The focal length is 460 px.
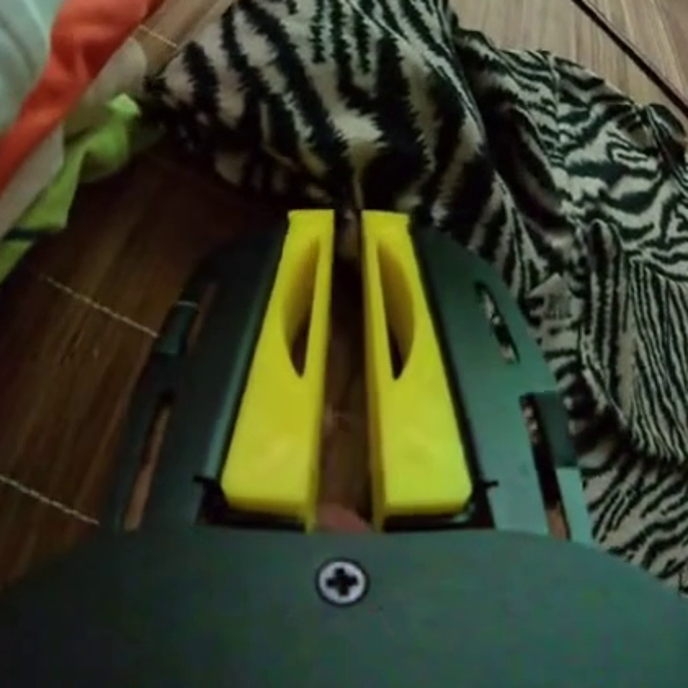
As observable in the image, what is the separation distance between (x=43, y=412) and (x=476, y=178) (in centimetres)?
26.1

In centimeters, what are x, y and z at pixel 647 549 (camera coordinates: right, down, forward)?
(28.1, 21.3, 37.2)

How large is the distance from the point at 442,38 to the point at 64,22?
0.249 m

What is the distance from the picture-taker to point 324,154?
22.6 centimetres

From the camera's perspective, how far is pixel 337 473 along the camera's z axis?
0.838 feet

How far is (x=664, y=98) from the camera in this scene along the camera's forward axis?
1.778 feet

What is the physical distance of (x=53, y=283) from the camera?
203mm

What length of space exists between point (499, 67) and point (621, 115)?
0.885ft

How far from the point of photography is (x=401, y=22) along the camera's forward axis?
247 mm

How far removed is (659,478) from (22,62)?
1.764 feet

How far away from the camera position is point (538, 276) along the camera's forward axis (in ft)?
0.917

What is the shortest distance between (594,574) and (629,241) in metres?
0.463

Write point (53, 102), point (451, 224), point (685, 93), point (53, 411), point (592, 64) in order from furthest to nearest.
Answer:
point (685, 93), point (592, 64), point (451, 224), point (53, 411), point (53, 102)

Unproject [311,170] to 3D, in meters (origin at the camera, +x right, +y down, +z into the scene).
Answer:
(-0.018, -0.091, 0.232)

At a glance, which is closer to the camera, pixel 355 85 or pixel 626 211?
pixel 355 85

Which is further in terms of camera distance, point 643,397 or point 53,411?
point 643,397

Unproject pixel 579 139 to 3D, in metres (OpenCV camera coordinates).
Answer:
(0.243, -0.196, 0.400)

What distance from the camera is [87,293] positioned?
0.211 m

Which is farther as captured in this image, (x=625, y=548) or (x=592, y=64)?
(x=592, y=64)

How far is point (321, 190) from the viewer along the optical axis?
0.793ft

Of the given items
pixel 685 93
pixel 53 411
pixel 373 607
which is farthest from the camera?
pixel 685 93

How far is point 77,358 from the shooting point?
0.679 ft

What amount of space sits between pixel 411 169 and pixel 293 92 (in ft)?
0.260
